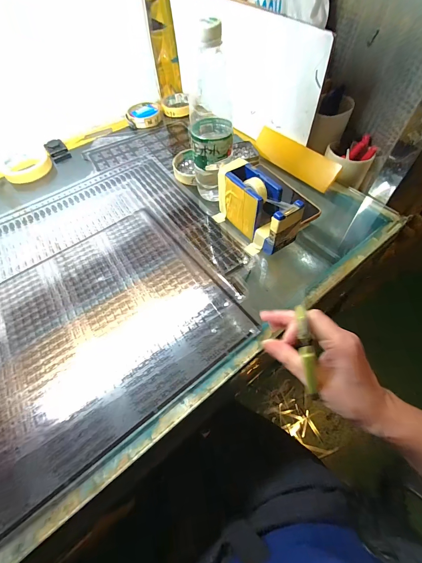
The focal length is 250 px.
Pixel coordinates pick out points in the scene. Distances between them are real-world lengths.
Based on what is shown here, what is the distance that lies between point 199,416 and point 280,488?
0.529 feet

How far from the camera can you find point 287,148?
487mm

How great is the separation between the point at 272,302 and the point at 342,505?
32.8cm

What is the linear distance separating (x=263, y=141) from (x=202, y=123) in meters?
0.172

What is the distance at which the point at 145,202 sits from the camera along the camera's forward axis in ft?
1.516

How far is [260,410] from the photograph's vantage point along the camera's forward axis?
0.470 meters

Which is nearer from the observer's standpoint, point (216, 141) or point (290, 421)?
point (216, 141)

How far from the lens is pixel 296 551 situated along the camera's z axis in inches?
10.81

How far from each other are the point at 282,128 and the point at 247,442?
22.69 inches

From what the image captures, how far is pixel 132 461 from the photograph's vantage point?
256 mm

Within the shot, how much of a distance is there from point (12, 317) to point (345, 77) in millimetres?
685

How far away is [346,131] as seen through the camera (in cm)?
51.2

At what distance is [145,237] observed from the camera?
41.5 cm

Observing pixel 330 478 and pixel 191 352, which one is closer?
pixel 191 352

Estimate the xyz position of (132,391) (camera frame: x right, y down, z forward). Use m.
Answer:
(-0.087, 0.122, 0.283)

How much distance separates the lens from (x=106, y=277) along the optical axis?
0.374m

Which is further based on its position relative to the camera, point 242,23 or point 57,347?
point 242,23

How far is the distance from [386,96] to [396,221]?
21.3 centimetres

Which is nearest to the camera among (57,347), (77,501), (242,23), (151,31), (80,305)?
(77,501)

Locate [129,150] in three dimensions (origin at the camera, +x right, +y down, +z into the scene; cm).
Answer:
(-18.0, -29.1, 56.5)

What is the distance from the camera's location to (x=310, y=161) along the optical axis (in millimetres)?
461

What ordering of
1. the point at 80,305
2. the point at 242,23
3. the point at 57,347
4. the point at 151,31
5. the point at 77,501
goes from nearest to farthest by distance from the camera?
1. the point at 77,501
2. the point at 57,347
3. the point at 80,305
4. the point at 242,23
5. the point at 151,31

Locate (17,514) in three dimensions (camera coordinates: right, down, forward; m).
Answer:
(-0.178, 0.214, 0.234)
